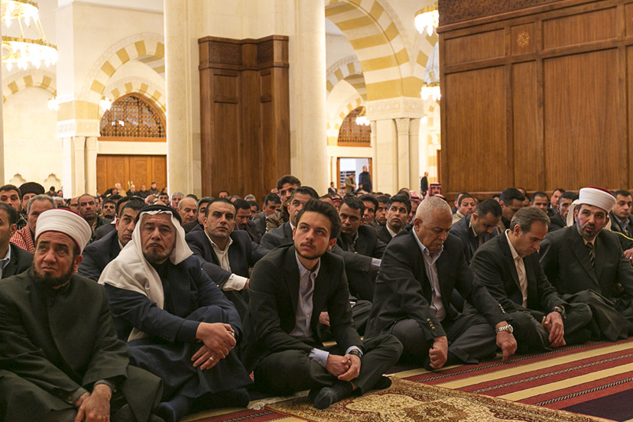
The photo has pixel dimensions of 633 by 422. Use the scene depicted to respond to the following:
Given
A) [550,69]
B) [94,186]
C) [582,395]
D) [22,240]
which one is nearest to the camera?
[582,395]

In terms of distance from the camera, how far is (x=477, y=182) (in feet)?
25.5

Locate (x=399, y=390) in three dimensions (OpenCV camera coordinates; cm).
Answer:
(35, 76, 332)

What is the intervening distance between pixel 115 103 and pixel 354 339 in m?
16.2

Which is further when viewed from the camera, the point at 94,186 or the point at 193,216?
the point at 94,186

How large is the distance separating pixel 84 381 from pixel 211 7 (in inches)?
299

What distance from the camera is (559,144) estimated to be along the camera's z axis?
7119mm

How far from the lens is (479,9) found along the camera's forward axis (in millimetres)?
7578

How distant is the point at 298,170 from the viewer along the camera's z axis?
9.67 meters

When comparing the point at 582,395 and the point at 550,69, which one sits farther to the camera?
the point at 550,69

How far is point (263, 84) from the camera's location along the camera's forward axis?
32.2 feet

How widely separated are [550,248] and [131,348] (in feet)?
8.75

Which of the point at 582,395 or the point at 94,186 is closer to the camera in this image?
the point at 582,395

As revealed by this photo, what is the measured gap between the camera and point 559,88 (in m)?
7.08

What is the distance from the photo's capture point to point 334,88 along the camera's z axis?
2135cm

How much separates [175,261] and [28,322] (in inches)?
28.0

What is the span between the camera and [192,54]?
378 inches

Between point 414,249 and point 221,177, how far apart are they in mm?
6197

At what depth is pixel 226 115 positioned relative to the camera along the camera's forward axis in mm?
9768

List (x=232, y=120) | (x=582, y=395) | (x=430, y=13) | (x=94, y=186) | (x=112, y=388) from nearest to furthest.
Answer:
(x=112, y=388) < (x=582, y=395) < (x=232, y=120) < (x=430, y=13) < (x=94, y=186)

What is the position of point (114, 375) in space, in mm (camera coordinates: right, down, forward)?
(-698, 568, 2672)

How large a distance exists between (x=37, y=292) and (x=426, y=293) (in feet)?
6.49

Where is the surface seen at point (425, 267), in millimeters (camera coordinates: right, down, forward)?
(543, 280, 3882)
